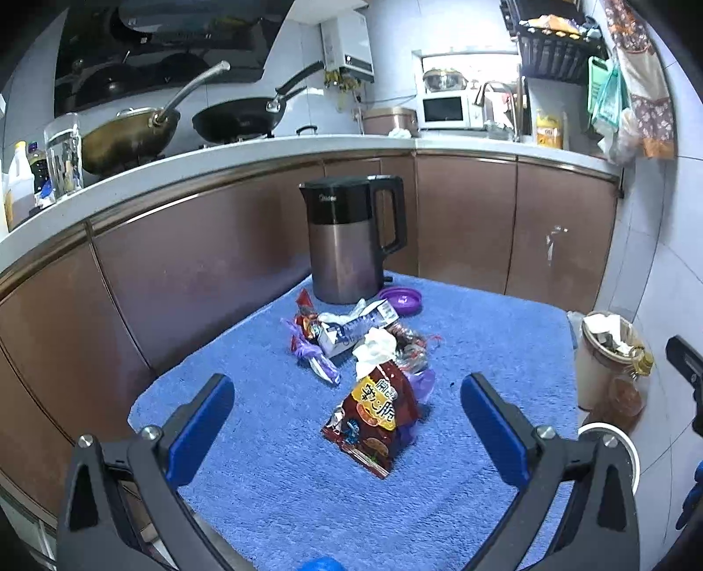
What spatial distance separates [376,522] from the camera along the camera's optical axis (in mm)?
184

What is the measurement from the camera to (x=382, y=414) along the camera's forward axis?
23.4 centimetres

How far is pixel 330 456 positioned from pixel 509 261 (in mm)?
1074

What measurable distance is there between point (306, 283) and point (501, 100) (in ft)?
5.249

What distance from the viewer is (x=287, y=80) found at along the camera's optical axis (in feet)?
3.298

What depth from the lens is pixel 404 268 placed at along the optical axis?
1.161 m

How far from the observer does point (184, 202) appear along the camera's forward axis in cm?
38.7

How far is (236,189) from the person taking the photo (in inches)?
18.35

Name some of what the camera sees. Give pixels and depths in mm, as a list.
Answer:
- kettle (351,245): 492 mm

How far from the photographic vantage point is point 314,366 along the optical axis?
0.366 meters

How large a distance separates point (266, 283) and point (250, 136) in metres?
0.505

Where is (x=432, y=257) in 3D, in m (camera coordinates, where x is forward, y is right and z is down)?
(1.214, 0.394, -0.182)

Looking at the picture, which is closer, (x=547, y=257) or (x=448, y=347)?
(x=448, y=347)

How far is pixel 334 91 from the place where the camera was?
1260 mm

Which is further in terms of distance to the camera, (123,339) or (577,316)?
(577,316)

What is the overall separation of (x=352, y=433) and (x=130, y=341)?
1.300 ft

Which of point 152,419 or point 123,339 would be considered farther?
point 123,339

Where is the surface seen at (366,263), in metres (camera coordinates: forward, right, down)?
(0.519, 0.035, -0.063)
